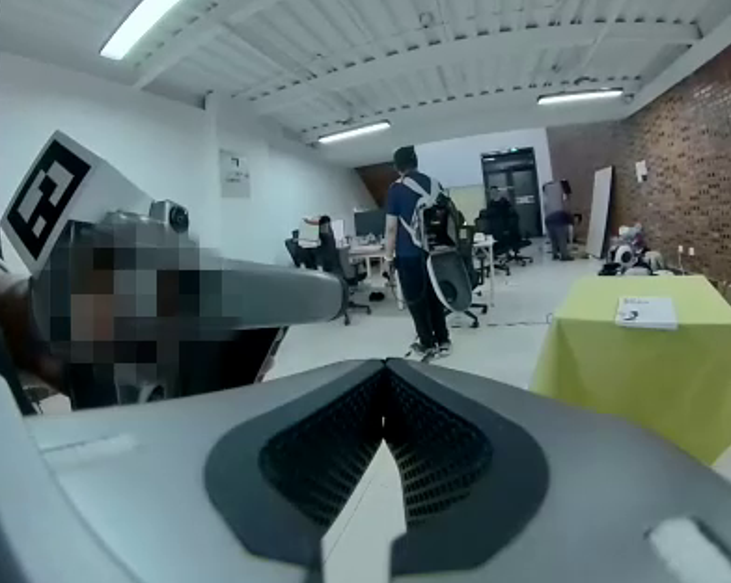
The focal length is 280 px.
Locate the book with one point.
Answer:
[648, 311]

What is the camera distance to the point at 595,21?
4.513 feet

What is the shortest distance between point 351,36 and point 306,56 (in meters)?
0.57

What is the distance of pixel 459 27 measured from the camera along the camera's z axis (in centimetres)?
179.3

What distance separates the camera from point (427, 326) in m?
2.25

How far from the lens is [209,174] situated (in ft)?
9.56

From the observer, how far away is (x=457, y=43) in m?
2.03

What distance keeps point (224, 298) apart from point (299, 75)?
11.685 feet

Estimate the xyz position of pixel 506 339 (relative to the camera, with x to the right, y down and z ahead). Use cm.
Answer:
(121.2, 46.4, 233.5)

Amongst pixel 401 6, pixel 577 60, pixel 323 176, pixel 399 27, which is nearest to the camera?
pixel 401 6

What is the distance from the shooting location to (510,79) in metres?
2.79

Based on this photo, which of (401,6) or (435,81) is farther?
(435,81)

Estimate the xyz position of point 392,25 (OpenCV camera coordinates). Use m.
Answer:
(0.205, -2.362, 1.803)

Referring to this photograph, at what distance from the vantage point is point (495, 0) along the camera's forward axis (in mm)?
1384

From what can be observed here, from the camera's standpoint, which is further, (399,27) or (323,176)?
(323,176)

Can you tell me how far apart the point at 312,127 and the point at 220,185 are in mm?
2320

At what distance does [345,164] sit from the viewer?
5271 millimetres

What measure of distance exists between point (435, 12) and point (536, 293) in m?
3.35
